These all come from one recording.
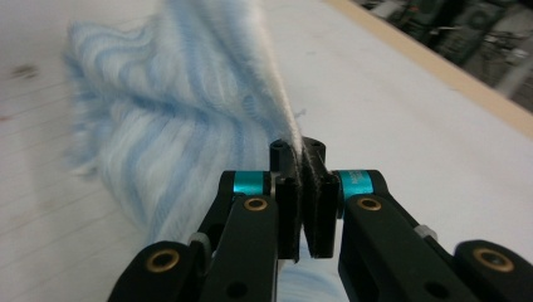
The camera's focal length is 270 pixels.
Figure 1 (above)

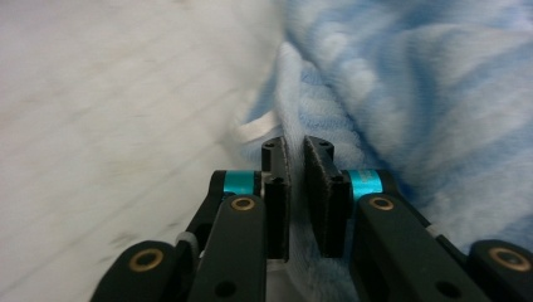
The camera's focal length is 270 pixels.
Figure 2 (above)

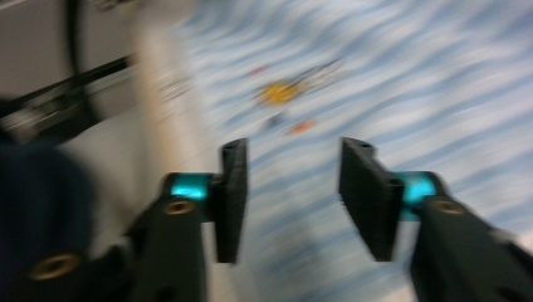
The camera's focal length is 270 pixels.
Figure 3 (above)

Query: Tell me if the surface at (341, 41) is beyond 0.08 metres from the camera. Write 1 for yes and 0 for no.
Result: 1
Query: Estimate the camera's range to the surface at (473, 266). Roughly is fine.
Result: Looks like 0.05 metres.
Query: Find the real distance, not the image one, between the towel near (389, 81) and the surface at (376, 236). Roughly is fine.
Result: Close to 0.13 metres.
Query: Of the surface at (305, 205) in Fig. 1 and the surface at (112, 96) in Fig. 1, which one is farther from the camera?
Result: It's the surface at (112, 96) in Fig. 1.
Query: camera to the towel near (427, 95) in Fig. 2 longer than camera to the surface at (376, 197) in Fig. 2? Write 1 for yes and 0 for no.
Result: 1
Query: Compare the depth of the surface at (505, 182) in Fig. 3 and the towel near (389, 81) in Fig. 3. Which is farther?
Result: Farther: the towel near (389, 81) in Fig. 3
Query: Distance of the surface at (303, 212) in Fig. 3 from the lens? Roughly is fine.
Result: Estimated at 0.14 metres.
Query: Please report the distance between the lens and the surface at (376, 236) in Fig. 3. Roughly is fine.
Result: I'd estimate 0.07 metres.
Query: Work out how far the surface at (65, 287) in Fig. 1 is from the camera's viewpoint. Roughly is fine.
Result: 0.14 metres.
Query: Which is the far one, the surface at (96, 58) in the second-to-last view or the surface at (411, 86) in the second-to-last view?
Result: I think the surface at (96, 58) in the second-to-last view.
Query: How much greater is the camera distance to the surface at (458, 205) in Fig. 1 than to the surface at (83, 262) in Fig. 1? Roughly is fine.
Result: By about 0.04 metres.
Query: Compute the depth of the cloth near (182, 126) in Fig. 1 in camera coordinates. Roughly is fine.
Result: Estimated at 0.20 metres.
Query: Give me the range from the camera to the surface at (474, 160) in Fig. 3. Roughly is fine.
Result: 0.14 metres or so.
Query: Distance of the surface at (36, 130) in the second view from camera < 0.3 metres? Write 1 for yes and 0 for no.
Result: 1
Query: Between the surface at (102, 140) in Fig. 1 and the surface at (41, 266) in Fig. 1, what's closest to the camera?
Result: The surface at (41, 266) in Fig. 1.
